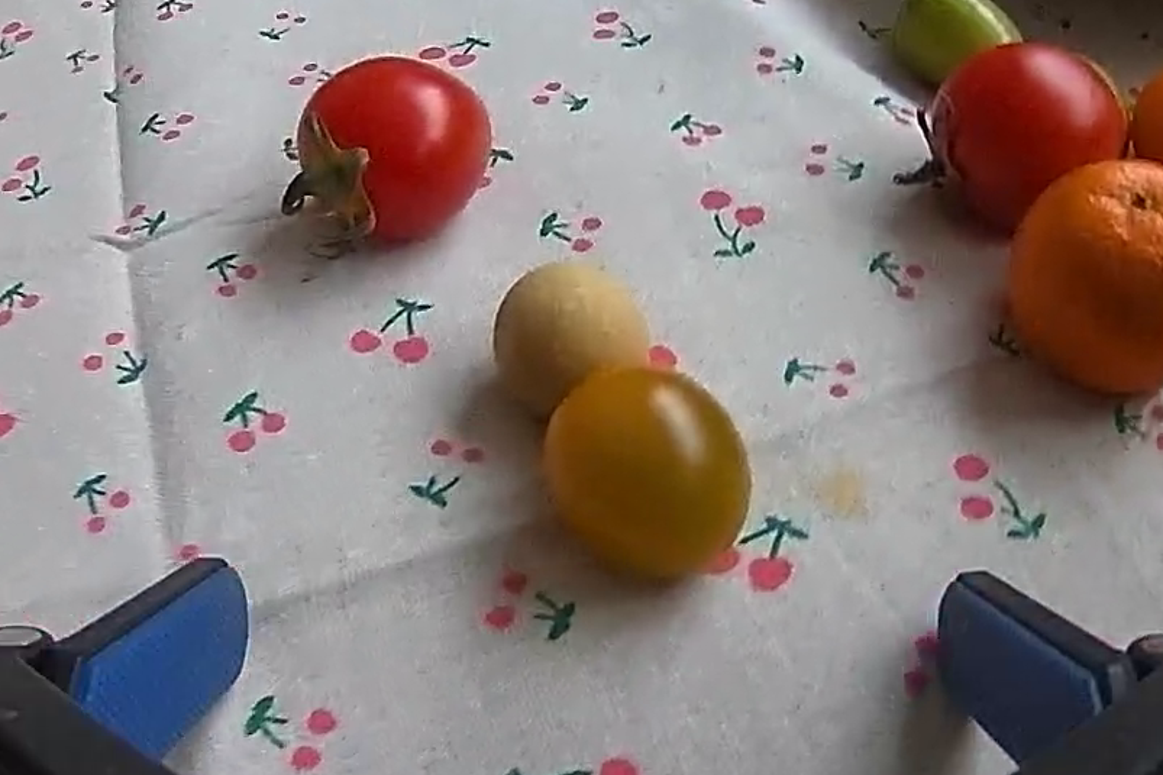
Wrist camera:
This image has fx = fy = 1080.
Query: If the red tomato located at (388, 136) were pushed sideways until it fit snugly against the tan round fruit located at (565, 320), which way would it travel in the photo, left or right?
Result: right
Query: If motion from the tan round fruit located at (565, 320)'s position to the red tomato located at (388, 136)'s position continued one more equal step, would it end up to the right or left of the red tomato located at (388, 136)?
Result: left
